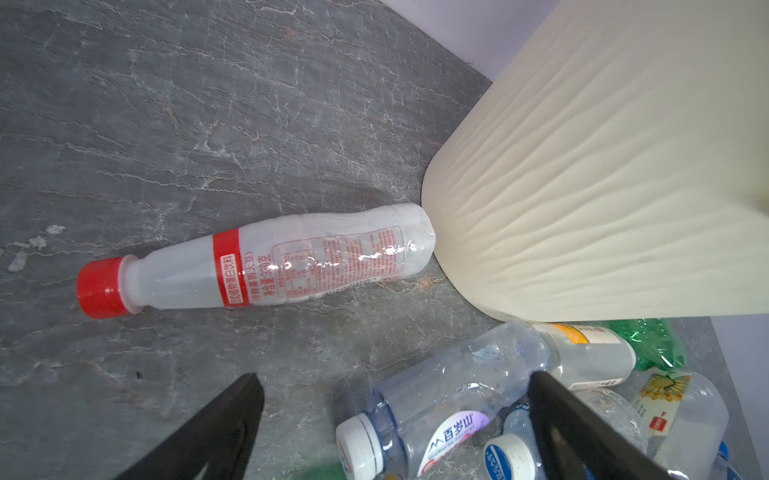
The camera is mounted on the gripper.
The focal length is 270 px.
**Question:** If the hand sits mid-frame, which side of it, left or right, has more room to spare because of the red cap located at (x=100, y=299)?
**Answer:** Right.

**Question:** Which side of the white red-capped bottle located at (x=292, y=257) is the inner side, facing the red cap located at (x=100, y=299), in the image, right or left?
**Answer:** Left.

**Question:** If the image were rotated 90 degrees clockwise, would the white red-capped bottle located at (x=292, y=257) be below or above the green bottle located at (x=658, y=347)?
**Answer:** Above.

**Question:** If the red cap located at (x=100, y=299) were put where the green bottle located at (x=658, y=347) is and the green bottle located at (x=658, y=347) where the red cap located at (x=100, y=299) is, would the green bottle located at (x=658, y=347) be moving away from the camera?
**Answer:** No.

**Question:** With respect to the green bottle located at (x=658, y=347), does a leftward slide of the gripper in the camera image move it away from it or toward it?
**Answer:** Away from it.

**Question:** If the red cap located at (x=100, y=299) and the green bottle located at (x=658, y=347) were slid sideways until both sat on one line of sight from the camera, which would be hidden behind the other, the green bottle located at (x=658, y=347) or the red cap located at (x=100, y=299)?
**Answer:** The green bottle.

